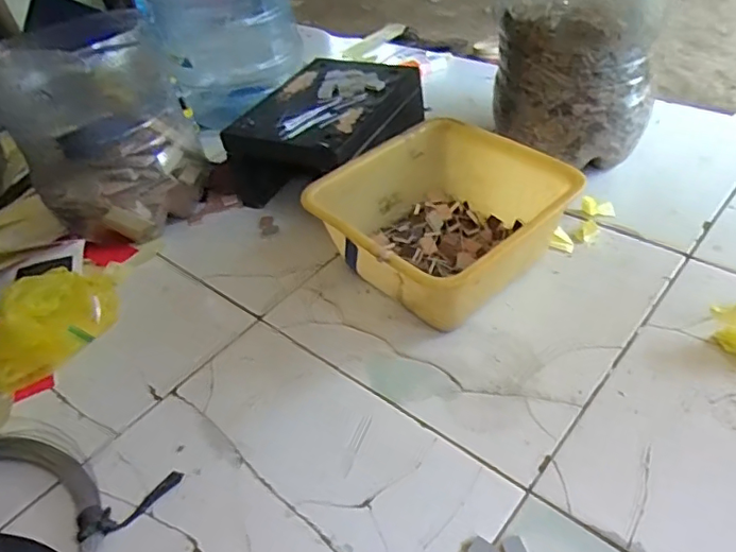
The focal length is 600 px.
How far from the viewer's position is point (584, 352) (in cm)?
66.0

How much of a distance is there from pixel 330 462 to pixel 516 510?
18.9 cm

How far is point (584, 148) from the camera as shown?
0.840 metres

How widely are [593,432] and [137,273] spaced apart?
24.47 inches

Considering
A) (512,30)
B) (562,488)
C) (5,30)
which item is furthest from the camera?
(5,30)

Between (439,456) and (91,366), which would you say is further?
(91,366)

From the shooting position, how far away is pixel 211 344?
29.12 inches

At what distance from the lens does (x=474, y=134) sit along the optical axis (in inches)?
31.55

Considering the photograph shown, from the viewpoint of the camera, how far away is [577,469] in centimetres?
56.6

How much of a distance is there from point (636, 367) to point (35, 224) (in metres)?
0.876

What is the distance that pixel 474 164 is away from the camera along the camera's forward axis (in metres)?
0.821

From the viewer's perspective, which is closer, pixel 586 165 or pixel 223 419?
pixel 223 419

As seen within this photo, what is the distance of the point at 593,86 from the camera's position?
79.2 cm

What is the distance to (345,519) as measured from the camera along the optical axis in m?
0.569

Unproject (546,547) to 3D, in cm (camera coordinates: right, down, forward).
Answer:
(15.8, 23.9, 51.8)

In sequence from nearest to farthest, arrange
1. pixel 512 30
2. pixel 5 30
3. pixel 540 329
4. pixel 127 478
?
1. pixel 127 478
2. pixel 540 329
3. pixel 512 30
4. pixel 5 30

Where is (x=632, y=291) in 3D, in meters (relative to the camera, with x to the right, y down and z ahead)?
(0.322, 0.019, 0.709)

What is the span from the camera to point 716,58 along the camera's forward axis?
136.0 cm

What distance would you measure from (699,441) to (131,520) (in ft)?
1.832

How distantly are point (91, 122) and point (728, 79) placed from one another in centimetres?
121.0

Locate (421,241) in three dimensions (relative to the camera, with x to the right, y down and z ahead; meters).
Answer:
(0.072, -0.046, 0.791)

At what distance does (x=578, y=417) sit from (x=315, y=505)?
0.914ft
